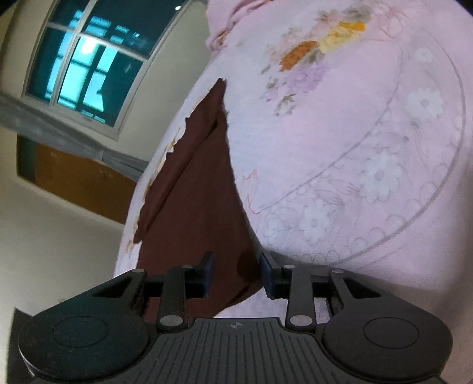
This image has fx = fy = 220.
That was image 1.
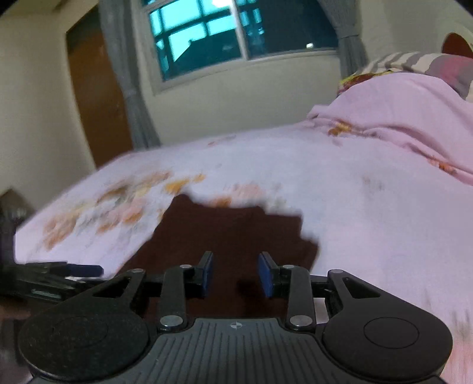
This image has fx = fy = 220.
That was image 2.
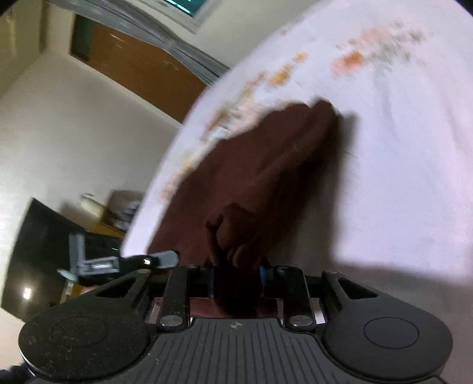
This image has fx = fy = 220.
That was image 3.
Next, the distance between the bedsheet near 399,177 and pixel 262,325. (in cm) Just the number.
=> 14.5
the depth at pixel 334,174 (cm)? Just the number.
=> 18.5
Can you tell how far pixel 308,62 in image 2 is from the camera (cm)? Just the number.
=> 133.0
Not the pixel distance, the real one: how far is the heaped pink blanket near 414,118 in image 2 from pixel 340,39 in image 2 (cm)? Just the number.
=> 130.2
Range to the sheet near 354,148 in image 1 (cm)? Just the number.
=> 13.1
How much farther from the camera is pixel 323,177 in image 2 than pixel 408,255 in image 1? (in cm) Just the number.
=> 30.1
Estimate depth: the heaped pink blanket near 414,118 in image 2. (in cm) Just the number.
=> 32.6
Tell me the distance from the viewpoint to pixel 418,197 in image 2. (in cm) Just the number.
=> 25.8
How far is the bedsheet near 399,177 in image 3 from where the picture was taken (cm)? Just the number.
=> 13.0
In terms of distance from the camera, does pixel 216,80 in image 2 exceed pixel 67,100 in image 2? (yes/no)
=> No
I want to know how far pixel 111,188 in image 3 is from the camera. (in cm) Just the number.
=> 220.8
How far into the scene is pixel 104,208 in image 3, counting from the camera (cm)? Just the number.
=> 208.6
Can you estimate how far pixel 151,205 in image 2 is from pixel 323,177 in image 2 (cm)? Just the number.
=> 35.9
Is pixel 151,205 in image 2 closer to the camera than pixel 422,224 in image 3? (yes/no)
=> No
